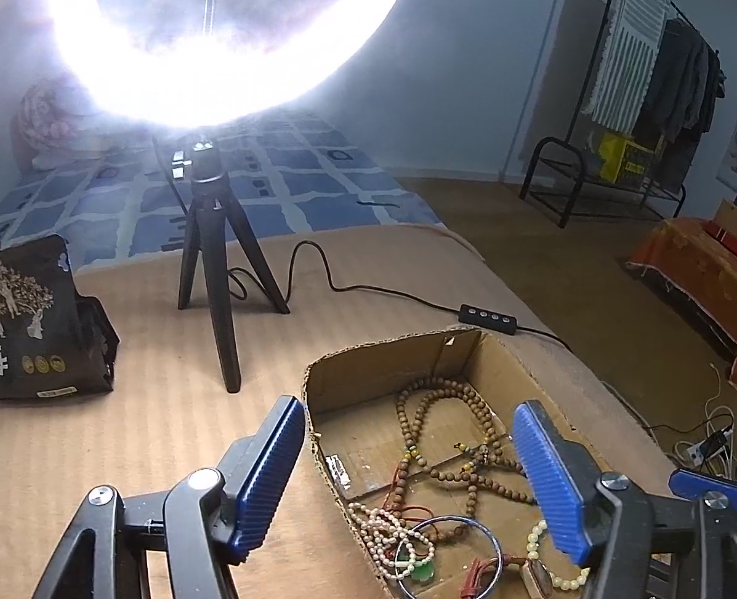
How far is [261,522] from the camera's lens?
0.247 feet

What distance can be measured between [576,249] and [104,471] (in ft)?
5.507

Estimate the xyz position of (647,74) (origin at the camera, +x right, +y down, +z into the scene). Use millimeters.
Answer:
(1417, -1206, 1318)

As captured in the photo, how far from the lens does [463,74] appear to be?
1.519m

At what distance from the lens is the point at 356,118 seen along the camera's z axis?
1.504 metres

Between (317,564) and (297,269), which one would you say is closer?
(317,564)

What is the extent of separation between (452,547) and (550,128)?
7.397 feet

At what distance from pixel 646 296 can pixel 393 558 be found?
151.2cm

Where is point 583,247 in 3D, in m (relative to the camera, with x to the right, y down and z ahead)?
(0.948, -0.238, 1.477)

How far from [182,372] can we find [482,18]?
6.023ft

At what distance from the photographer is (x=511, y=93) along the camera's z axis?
1.657 metres

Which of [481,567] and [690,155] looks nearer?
[481,567]

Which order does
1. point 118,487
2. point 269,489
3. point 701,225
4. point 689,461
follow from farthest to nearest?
point 701,225 → point 689,461 → point 118,487 → point 269,489

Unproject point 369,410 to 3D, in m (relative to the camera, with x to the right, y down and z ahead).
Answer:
(0.000, 0.091, 0.304)

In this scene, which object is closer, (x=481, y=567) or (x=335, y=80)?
(x=481, y=567)

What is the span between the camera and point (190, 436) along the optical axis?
0.265 m

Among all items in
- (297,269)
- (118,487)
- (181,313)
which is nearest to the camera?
(118,487)

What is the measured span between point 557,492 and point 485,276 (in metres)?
0.477

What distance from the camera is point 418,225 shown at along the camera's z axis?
60.8cm

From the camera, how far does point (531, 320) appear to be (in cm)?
45.8

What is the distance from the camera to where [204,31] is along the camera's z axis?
0.189m

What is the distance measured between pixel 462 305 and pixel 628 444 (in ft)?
0.814

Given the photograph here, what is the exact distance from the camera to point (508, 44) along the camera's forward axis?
146.1cm
